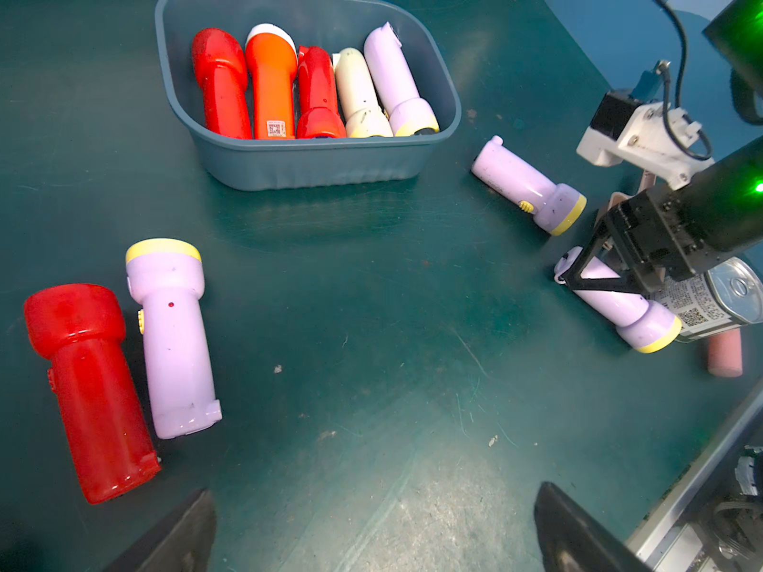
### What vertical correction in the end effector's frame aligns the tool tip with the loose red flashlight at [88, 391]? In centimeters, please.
Down: 3.5 cm

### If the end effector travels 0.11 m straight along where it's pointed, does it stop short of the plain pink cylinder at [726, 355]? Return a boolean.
True

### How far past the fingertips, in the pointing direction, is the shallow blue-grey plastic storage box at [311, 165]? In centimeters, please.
21.2 cm

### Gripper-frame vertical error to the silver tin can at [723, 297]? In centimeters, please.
Down: 4.6 cm

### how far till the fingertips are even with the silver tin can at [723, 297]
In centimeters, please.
20.5 cm

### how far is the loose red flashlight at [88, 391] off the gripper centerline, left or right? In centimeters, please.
Left: 15.9 cm

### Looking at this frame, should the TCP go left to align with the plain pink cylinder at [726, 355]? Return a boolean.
False

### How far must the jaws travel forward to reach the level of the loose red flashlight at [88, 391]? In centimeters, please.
7.5 cm

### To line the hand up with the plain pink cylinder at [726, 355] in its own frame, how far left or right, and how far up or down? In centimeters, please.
Right: 36.6 cm, down: 11.1 cm

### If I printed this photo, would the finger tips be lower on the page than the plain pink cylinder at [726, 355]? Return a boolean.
True

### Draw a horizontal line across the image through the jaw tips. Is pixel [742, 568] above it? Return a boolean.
False

